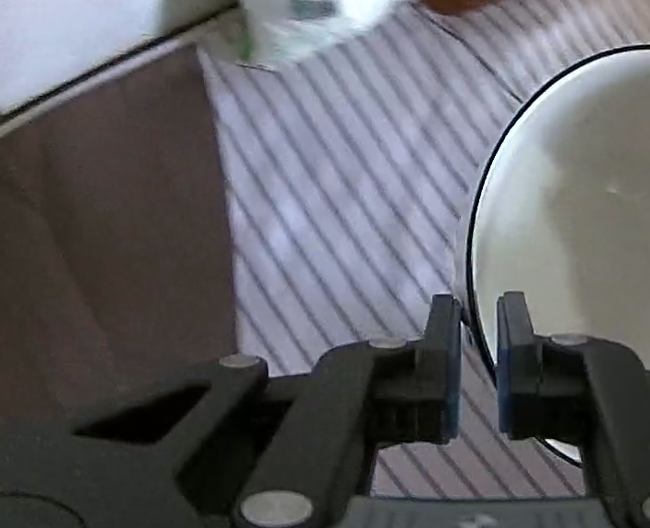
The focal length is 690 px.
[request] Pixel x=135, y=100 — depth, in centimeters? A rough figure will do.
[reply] 33 centimeters.
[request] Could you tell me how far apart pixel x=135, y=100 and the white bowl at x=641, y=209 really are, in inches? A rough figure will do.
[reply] 10 inches.
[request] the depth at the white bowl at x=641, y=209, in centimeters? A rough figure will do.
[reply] 17 centimeters.
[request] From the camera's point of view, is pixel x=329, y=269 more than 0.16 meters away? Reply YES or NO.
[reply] YES.
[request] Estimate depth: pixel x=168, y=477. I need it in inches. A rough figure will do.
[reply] 3 inches.
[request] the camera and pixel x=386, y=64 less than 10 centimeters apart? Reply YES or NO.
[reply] NO.
